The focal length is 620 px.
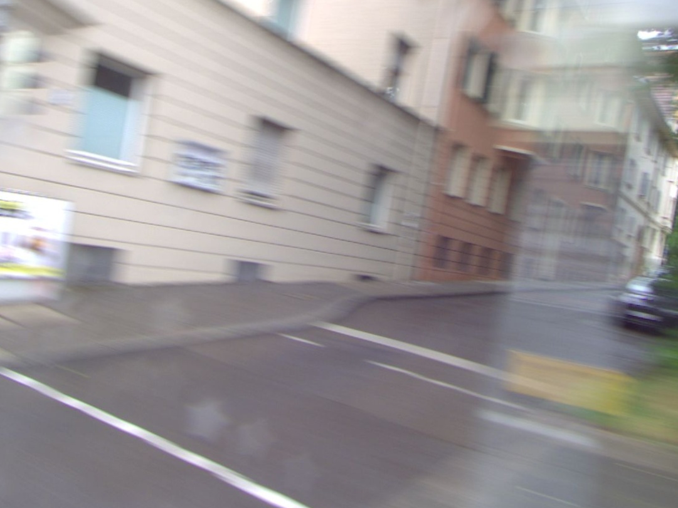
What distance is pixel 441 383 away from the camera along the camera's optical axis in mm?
7601

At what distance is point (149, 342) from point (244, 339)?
1.48 metres

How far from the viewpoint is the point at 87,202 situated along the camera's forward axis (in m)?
9.02

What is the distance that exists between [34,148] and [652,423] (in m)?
8.17

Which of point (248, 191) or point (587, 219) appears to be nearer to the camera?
point (587, 219)

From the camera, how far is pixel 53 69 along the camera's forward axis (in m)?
8.31

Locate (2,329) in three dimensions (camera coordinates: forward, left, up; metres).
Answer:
(6.66, 3.73, -0.81)

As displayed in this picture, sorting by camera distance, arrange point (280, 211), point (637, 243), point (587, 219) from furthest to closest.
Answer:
point (637, 243) → point (280, 211) → point (587, 219)

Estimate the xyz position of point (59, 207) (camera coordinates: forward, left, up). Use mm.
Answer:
(8231, 3808, 608)

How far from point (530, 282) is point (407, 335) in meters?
18.0

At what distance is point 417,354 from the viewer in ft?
28.7

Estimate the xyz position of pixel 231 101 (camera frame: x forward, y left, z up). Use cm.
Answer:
(1116, 196, 267)

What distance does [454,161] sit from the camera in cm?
2020

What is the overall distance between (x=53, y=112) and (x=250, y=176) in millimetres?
4353

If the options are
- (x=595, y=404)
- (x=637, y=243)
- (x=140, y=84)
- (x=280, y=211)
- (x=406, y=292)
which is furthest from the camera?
(x=637, y=243)

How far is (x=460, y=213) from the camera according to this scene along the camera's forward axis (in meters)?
20.2

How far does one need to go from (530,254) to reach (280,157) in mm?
16849

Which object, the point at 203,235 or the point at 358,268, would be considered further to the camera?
the point at 358,268

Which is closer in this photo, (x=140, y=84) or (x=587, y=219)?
(x=587, y=219)

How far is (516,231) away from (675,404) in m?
18.3

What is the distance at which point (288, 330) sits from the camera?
914 cm

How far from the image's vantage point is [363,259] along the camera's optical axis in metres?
15.7

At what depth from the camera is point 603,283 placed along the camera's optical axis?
37.8 metres
